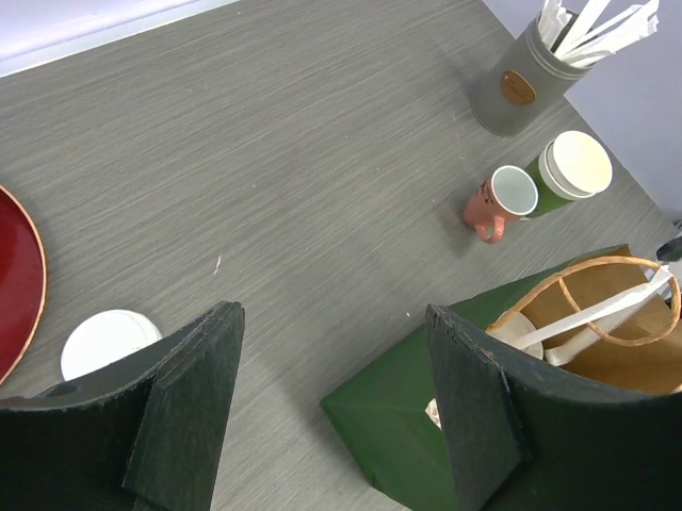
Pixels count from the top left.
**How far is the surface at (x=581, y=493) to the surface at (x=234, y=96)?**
589 mm

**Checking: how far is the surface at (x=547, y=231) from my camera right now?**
636 mm

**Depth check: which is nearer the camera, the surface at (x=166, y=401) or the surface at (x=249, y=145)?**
the surface at (x=166, y=401)

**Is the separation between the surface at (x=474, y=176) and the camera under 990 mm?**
yes

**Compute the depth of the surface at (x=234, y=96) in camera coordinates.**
562 mm

